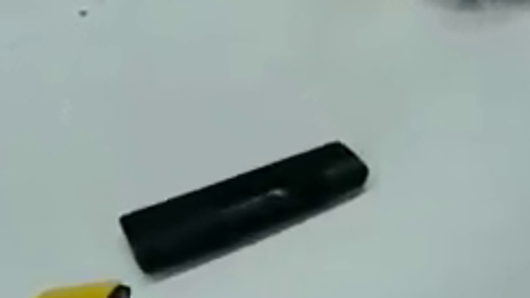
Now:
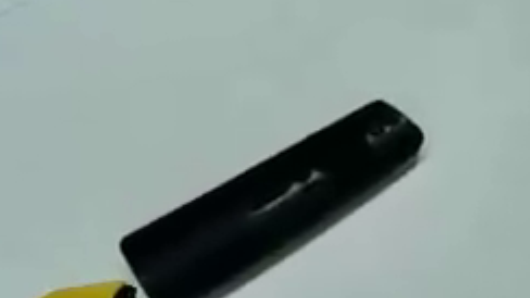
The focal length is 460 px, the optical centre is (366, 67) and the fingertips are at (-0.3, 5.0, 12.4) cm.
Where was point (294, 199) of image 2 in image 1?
[258, 205]
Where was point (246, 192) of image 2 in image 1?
[223, 195]
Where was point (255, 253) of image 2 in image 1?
[223, 239]
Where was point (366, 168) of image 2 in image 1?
[318, 191]
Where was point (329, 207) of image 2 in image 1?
[285, 215]
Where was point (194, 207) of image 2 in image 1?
[181, 200]
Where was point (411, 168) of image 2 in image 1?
[357, 195]
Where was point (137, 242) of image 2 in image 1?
[134, 220]
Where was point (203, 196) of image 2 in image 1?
[189, 194]
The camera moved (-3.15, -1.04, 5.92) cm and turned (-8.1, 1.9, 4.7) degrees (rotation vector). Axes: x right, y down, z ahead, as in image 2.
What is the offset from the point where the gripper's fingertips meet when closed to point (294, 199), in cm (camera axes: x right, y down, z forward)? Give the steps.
Match in image 1: (258, 205)
Lens distortion: too large to triangulate
Depth ≈ 19.0 cm
Right of the camera ≈ -3.1 cm
Down from the camera ≈ 5.6 cm
Offset = (right, down, depth) − fingertips = (-3.1, 5.6, 19.0) − (-0.3, 5.0, 12.4) = (-2.8, 0.6, 6.6) cm
Between the fingers? no
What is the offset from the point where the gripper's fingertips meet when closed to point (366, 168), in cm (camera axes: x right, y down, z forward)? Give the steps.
Match in image 1: (318, 191)
Lens distortion: small
Corrected for the turn = (318, 191) rotated by (8.1, -1.9, -4.7) degrees = (312, 128)
Parallax in x = 312 − 366 = -54 px
Pixels from centre = 312 − 366 = -54 px
Depth = (focal length × move right − pixels from centre × move ahead) / parallax = (460 × (-3.15) − (-54) × 5.92) / (-54) = (-1449 − (-319.68)) / (-54) = -1129.32 / (-54) = 20.9 cm
Right of the camera = (x − centre x) × depth / focal length = (366 − 366) × 20.9 / 460 = 0.0 cm
Down from the camera = (y − centre y) × depth / focal length = (168 − 67) × 20.9 / 460 = 4.6 cm
Offset = (right, down, depth) − fingertips = (0.0, 4.6, 20.9) − (-0.3, 5.0, 12.4) = (0.3, -0.4, 8.5) cm
Between the fingers? no
